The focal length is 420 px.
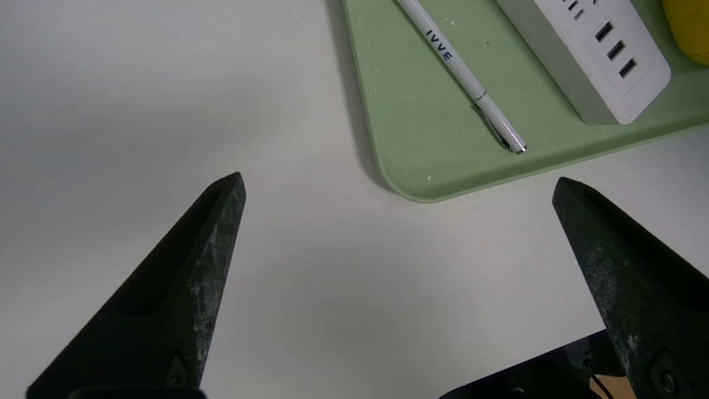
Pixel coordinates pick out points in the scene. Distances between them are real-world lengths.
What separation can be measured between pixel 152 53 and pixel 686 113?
36.6 centimetres

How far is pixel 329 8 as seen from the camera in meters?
0.233

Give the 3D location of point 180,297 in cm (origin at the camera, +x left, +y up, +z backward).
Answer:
(3.3, -1.8, -7.8)

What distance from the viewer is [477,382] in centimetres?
30.1

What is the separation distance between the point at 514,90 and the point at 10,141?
282mm

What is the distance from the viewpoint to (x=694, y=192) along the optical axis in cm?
32.2

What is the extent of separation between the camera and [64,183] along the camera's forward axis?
8.43 inches

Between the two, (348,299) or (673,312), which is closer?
(673,312)

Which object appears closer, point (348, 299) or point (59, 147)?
point (59, 147)

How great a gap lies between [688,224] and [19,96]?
456 mm

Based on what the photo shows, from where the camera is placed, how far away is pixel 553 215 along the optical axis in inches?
11.51

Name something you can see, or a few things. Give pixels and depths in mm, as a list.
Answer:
- pen [449,57]: 244 mm

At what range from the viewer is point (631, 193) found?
0.307 meters

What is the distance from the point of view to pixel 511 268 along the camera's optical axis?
29.0cm

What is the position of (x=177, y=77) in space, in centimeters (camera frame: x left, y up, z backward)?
(9.2, 6.4, -22.0)

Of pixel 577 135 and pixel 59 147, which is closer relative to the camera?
pixel 59 147

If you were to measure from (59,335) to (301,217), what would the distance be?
14.3 centimetres

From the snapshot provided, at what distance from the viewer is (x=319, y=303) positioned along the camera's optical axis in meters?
0.259
